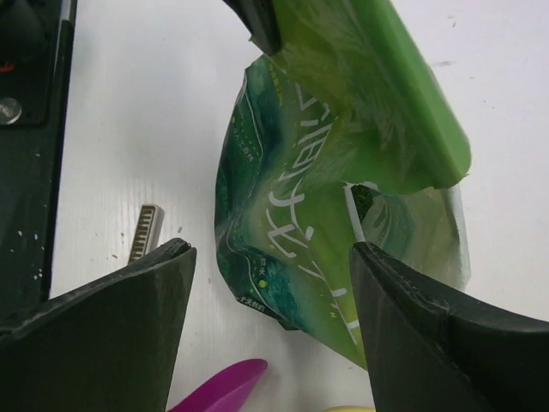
The bag at (318, 232) lies at roughly 6 inches from the camera.
Pixel (117, 153) sits 15 inches from the camera.
Comparing pixel (259, 132) and pixel (63, 375), the smaller distance from the camera belongs to pixel (63, 375).
